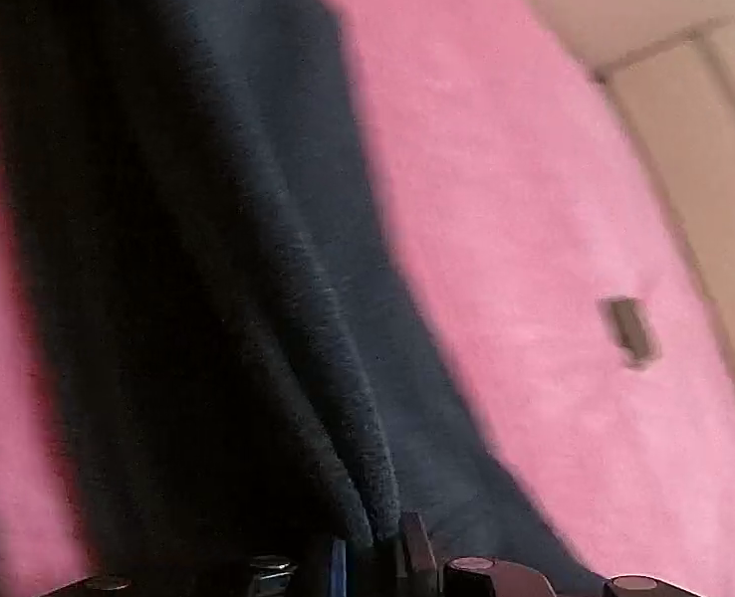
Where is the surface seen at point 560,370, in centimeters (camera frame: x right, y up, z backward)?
(12.8, -4.7, -47.5)

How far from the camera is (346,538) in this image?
0.110 metres

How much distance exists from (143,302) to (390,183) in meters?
0.246

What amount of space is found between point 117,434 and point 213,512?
2.3 centimetres

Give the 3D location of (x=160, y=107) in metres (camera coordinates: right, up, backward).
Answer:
(-0.039, 0.037, -0.134)

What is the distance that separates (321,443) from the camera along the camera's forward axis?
11.3 cm

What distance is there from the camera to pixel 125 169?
14.1 centimetres

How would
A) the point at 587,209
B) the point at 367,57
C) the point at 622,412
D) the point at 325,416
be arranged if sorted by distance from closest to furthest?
the point at 325,416
the point at 367,57
the point at 622,412
the point at 587,209

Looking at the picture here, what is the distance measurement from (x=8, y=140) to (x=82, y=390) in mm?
58

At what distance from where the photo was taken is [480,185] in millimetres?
504

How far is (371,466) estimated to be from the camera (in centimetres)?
11.4

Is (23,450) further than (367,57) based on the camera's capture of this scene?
No

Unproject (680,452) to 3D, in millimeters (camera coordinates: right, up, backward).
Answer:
(334, -160, -721)

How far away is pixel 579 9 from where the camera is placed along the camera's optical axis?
1.553 metres

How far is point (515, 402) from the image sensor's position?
1.242 ft

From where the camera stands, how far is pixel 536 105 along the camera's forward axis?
2.779ft

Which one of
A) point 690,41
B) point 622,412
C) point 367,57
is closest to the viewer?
point 367,57

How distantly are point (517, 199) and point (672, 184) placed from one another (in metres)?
1.379

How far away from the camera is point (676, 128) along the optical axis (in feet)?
5.745

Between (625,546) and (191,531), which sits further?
(625,546)

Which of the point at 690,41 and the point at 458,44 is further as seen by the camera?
the point at 690,41

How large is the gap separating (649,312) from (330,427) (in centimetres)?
85.1
